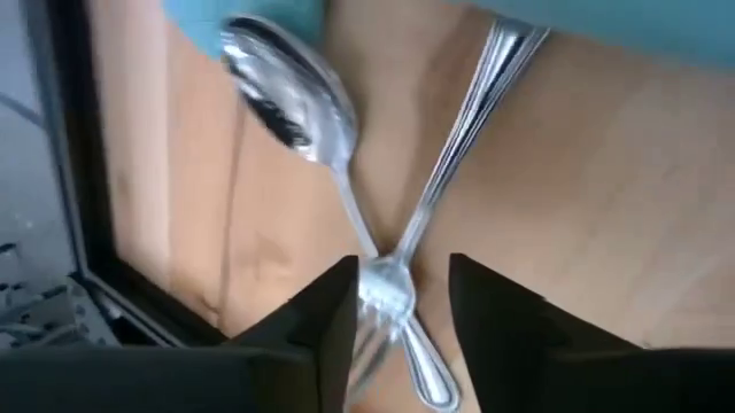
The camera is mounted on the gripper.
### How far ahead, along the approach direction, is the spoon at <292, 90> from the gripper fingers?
Estimated 0.035 metres.

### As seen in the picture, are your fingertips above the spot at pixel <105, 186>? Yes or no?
No.

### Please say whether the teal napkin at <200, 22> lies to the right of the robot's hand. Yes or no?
No.

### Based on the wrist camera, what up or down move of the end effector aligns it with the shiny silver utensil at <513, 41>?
It's 0.064 metres up.

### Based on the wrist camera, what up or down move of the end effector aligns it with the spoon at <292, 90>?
I'd say 0.051 metres up.

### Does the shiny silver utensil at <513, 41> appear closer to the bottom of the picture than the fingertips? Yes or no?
No.

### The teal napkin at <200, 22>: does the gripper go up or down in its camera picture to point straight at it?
Up, in its own frame.

